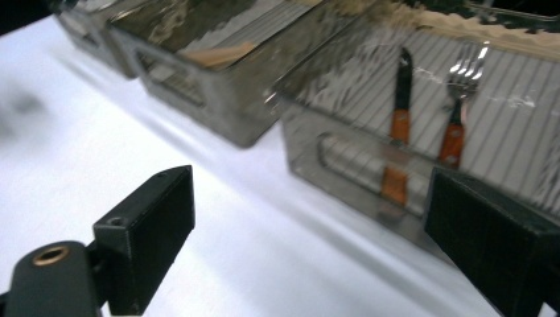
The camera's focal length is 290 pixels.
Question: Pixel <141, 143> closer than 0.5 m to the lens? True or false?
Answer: true

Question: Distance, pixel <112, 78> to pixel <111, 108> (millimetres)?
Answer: 59 mm

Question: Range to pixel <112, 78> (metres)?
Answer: 0.331 m

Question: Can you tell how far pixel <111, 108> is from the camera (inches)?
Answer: 11.6 in

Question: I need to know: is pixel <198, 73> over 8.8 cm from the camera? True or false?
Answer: true

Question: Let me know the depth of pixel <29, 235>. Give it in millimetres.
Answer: 210 mm

